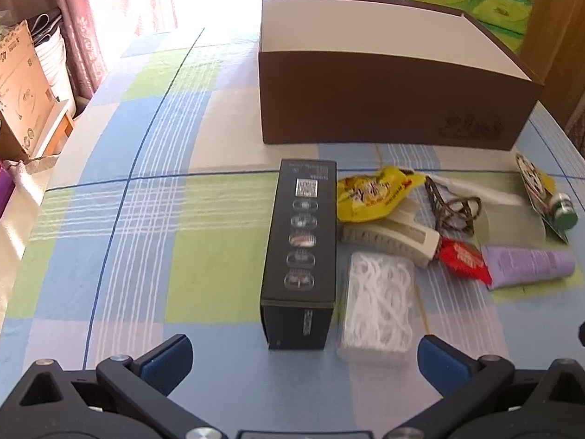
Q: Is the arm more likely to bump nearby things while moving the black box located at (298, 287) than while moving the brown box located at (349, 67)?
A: no
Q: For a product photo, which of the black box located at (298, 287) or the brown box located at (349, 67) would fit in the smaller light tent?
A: the black box
